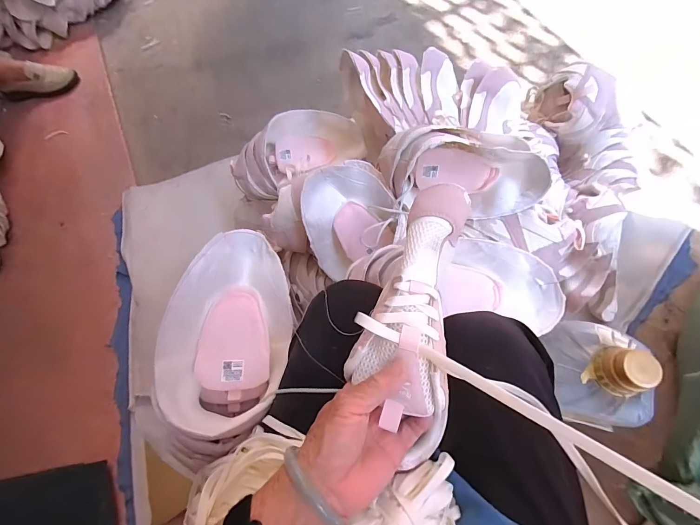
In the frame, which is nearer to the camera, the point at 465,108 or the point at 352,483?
the point at 352,483

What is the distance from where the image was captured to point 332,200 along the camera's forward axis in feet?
1.849

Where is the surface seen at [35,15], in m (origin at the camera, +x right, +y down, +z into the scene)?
(-1.080, -0.848, 1.179)

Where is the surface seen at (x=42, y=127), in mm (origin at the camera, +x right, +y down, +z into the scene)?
(-910, -402, 1018)

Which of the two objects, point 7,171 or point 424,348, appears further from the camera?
point 7,171

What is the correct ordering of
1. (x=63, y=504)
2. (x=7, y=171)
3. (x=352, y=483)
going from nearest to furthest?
(x=352, y=483)
(x=63, y=504)
(x=7, y=171)

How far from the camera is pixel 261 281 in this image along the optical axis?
1.470 ft

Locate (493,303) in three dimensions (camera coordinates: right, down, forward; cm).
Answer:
(20.3, 5.7, 48.4)

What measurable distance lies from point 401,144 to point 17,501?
0.746 metres

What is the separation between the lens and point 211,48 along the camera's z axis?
1.219 meters

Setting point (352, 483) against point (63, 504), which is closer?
point (352, 483)

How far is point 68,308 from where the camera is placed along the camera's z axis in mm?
883

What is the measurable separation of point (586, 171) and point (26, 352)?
1395 mm

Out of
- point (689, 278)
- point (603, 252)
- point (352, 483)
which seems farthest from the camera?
point (689, 278)

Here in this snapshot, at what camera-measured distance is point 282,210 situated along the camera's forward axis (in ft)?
1.867

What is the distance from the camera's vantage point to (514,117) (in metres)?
0.591

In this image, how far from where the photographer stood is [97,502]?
586mm

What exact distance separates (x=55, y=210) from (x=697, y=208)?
164.4 cm

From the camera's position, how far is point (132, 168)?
0.992 meters

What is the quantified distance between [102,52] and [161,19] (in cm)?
25.2

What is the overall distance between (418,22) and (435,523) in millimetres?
1401

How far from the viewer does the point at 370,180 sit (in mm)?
560

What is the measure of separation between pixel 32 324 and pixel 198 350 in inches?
28.93
